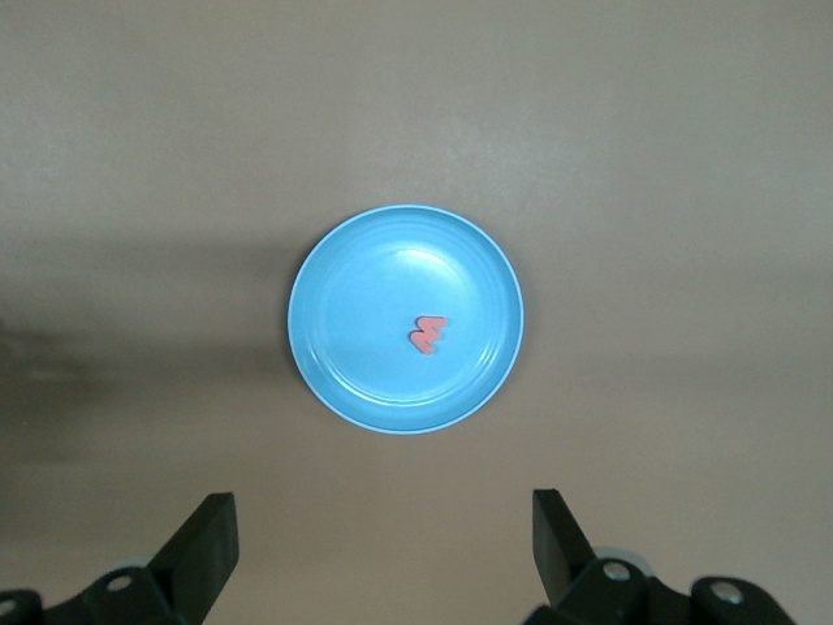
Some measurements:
how wide would u say the blue plate is
Tell me briefly.

I'd estimate 19.6 centimeters.

I'd like the distance from the camera to the blue plate. Tell me briefly.

It's about 43.4 centimeters away.

